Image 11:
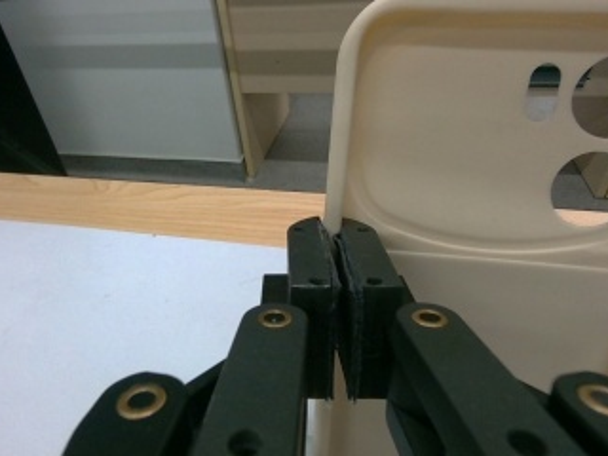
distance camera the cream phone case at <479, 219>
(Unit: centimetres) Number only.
11.4
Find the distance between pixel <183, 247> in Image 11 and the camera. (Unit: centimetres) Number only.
28.8
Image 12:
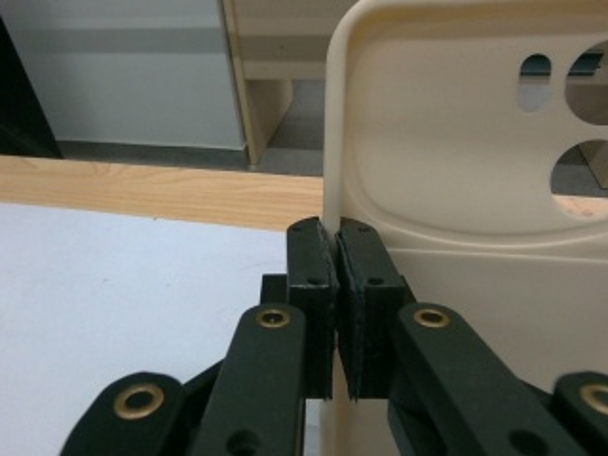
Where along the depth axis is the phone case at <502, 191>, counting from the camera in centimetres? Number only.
13.6
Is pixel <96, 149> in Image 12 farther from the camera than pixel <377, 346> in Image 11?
Yes
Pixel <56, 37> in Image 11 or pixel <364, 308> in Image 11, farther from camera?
pixel <56, 37> in Image 11
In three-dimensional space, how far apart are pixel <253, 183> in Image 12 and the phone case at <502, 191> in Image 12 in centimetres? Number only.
24.4
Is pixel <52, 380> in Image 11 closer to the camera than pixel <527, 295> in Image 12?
No
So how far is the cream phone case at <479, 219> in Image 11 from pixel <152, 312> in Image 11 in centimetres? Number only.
19.6
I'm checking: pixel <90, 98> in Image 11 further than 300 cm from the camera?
No
